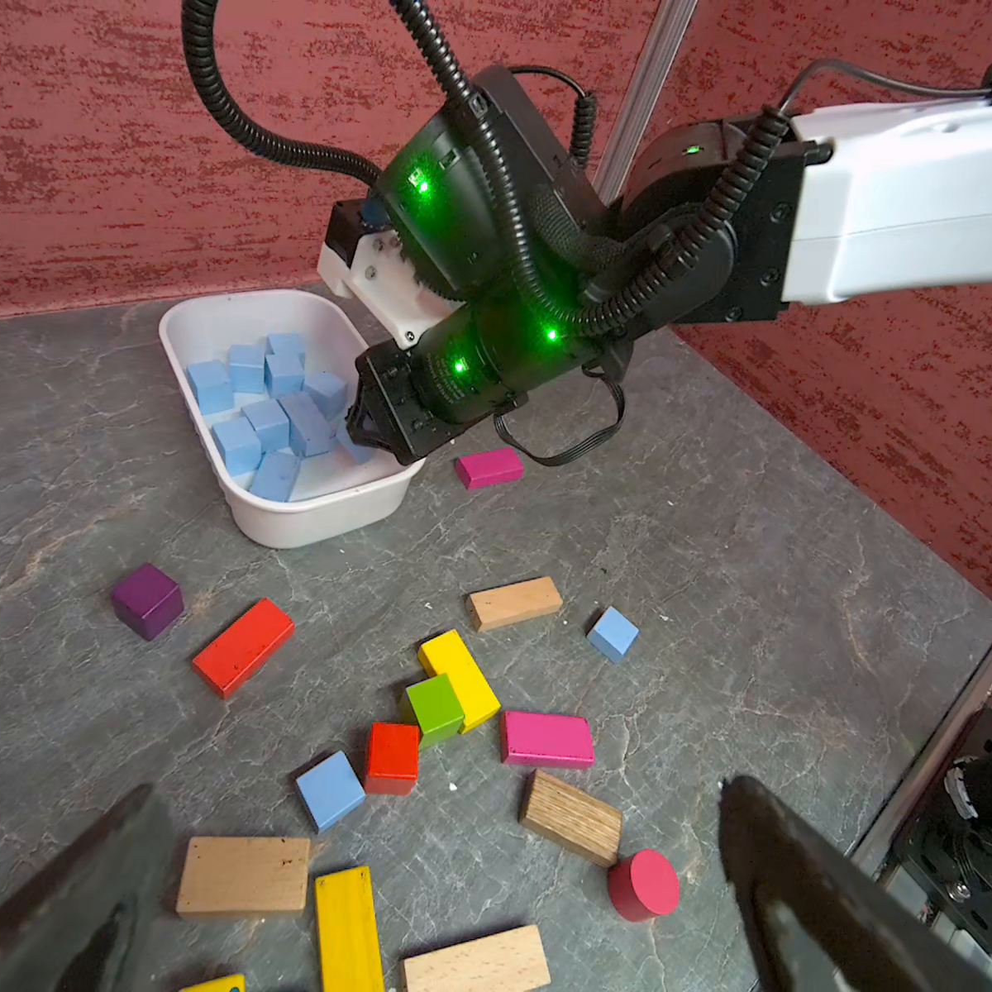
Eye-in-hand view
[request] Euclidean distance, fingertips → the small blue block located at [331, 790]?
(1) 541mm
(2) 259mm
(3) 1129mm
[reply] (2) 259mm
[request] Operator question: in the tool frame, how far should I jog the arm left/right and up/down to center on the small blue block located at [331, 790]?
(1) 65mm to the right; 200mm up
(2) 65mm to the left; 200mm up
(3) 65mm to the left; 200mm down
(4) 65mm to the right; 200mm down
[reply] (3) 65mm to the left; 200mm down
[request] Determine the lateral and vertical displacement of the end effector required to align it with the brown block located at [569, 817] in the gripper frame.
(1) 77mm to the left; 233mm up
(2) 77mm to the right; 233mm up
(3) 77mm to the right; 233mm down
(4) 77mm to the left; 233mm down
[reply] (3) 77mm to the right; 233mm down
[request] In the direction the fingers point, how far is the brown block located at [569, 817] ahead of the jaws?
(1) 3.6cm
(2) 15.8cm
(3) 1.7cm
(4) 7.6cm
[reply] (2) 15.8cm
